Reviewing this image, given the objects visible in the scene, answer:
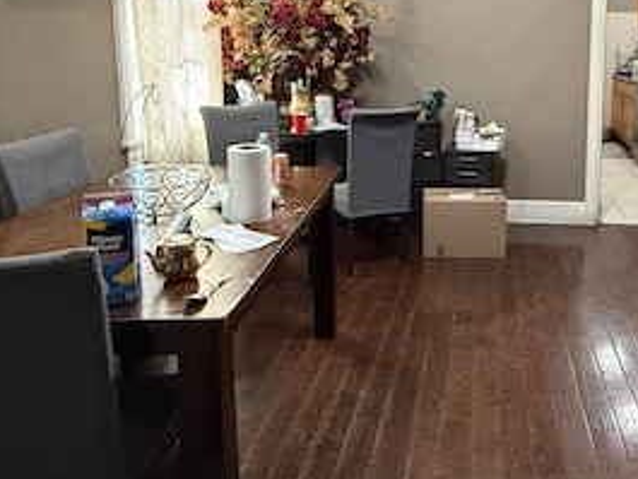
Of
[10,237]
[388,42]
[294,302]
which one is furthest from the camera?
[388,42]

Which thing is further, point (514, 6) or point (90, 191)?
point (514, 6)

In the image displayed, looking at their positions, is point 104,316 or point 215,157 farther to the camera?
point 215,157

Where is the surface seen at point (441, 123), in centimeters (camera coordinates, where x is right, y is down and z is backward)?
(84, -79, -417)

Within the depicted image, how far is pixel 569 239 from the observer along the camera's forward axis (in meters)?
4.01

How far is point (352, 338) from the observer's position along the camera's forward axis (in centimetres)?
295

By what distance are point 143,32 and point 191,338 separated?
2.29 meters

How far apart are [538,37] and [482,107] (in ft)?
2.03

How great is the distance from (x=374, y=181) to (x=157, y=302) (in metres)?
2.16

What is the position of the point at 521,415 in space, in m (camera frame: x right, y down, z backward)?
(0.73, 0.61, -2.29)

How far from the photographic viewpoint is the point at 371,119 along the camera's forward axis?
3.32m

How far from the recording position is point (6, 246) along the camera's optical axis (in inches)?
74.8

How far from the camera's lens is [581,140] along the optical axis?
4.12 m

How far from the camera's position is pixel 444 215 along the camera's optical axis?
12.3 feet

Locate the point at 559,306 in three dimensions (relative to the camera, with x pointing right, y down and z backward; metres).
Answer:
(1.20, 0.33, -3.07)

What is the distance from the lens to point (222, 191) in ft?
7.48

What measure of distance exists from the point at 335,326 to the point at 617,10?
20.7ft

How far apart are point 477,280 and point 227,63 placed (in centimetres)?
208

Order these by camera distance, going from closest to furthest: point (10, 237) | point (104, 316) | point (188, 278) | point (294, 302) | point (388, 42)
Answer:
point (104, 316)
point (188, 278)
point (10, 237)
point (294, 302)
point (388, 42)

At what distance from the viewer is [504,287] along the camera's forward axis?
335 cm

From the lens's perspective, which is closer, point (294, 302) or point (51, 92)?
point (51, 92)

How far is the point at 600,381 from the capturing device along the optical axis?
2.43 m

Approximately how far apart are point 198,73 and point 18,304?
8.94 feet
